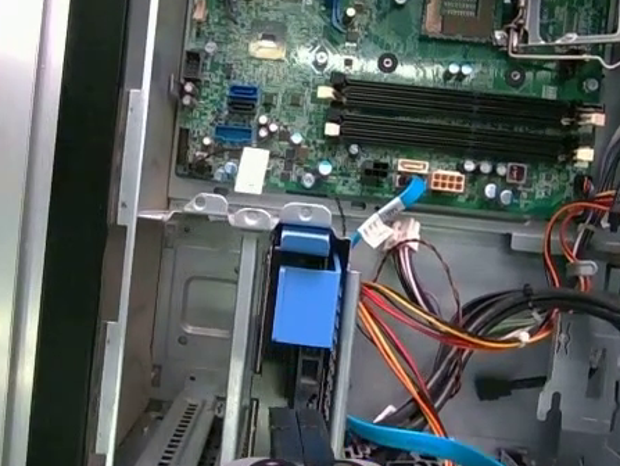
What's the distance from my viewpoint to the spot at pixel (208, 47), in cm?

32.6

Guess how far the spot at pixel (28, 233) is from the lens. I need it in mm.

345

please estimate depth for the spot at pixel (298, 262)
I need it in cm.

19.3

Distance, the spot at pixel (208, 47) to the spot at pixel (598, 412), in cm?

29.7

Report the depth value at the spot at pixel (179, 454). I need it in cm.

25.7

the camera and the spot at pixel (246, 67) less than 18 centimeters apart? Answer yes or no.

No.

